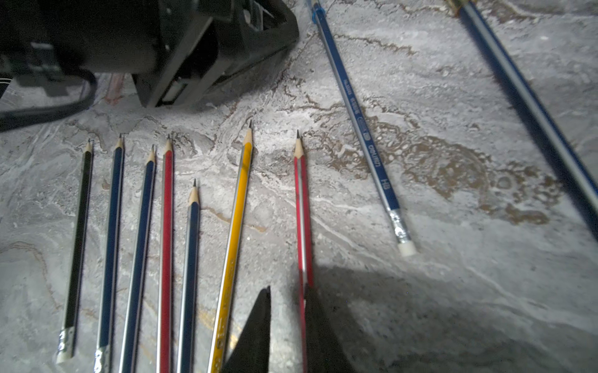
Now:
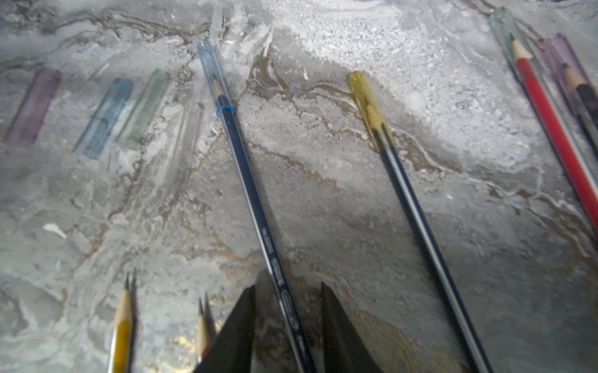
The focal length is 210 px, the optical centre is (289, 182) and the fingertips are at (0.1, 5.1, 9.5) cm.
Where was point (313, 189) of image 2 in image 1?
[388, 56]
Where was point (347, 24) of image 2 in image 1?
out of view
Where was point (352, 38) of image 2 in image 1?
out of view
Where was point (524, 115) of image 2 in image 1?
out of view
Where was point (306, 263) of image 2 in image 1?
[380, 107]
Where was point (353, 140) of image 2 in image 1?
[431, 14]
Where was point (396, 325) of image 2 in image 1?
[467, 146]
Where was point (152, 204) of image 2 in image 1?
[266, 84]
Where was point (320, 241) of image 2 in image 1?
[394, 91]
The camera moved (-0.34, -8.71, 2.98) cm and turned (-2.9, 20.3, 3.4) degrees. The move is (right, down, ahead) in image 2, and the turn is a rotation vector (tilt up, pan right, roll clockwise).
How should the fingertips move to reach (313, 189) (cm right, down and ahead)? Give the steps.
Match in image 1: (388, 56)
Lens distortion: small
Without the rotation = (388, 56) rotated by (2.9, -20.3, -3.4) degrees = (302, 50)
Parallax in y = 50 - 189 = -139 px
Pixels from centre = 50 - 182 = -132 px
Depth = (focal length × move down - pixels from centre × move ahead) / parallax = (210 × (-8.71) - (-132) × 2.98) / (-139) = (-1829.1 - (-393.36)) / (-139) = -1435.74 / (-139) = 10.3 cm
Right of the camera = (x - centre x) × depth / focal length = (313 - 289) × 10.3 / 210 = 1.2 cm
Down from the camera = (y - centre y) × depth / focal length = (189 - 182) × 10.3 / 210 = 0.3 cm
Offset = (right, down, depth) - fingertips = (1.2, 0.3, 10.3) - (0.1, 5.1, 9.5) = (1.1, -4.8, 0.8) cm
Is that point where the fingertips would close? no
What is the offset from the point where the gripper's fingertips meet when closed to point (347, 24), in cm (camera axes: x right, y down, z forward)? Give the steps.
Match in image 1: out of view, so can't triangulate
Depth by eye ≈ 13.7 cm
Right of the camera ≈ 3.8 cm
Down from the camera ≈ -9.7 cm
Offset = (right, down, depth) - fingertips = (3.8, -9.7, 13.7) - (0.1, 5.1, 9.5) = (3.7, -14.8, 4.2) cm
Is that point where the fingertips would close? no
